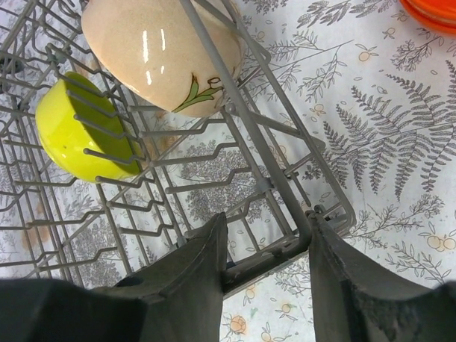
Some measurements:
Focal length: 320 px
<question>Verify: TCP axis passes within 5 cm of the beige bowl seen at (139, 33). Yes or no?</question>
<answer>No.</answer>
<question>Lateral shift needed to align the end effector with the yellow-green bowl seen at (67, 136) (cm)? Roughly is fine. Use signs: + is right.</question>
<answer>-17</answer>
<question>Along the gripper's forward direction, how far do the fingertips have left to the beige bowl seen at (139, 33) (cm)? Roughly is fine.</question>
<answer>12</answer>
<question>Suppose you drive the end effector forward by 7.3 cm. Would you still come up short of the yellow-green bowl seen at (67, 136)? Yes or no?</question>
<answer>Yes.</answer>
